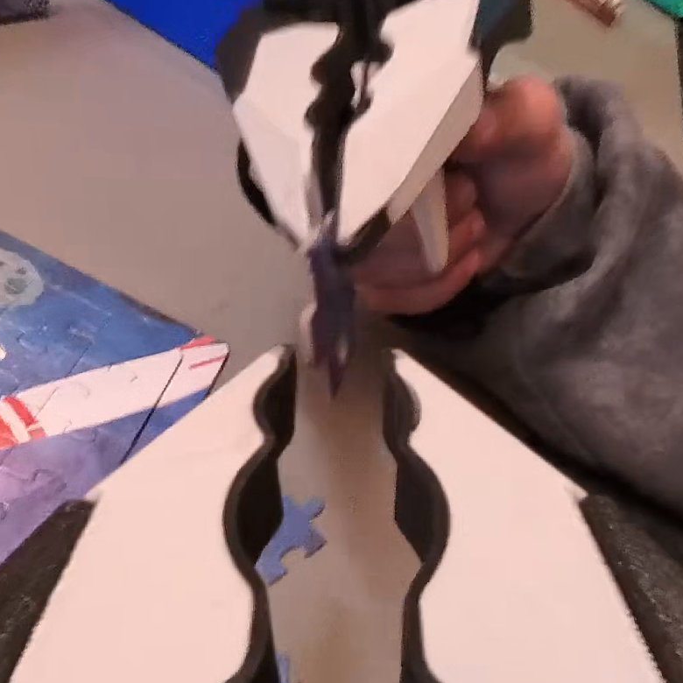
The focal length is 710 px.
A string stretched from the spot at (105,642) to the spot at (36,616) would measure 9 mm.
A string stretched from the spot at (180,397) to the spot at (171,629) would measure 199 mm.
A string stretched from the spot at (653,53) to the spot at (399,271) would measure 949 mm.
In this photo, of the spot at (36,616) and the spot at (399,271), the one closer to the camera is the spot at (36,616).
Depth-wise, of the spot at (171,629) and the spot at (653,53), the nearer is the spot at (171,629).
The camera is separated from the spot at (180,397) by 267 mm.
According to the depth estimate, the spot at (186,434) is 105 mm from the camera.
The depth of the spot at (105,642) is 71 mm.
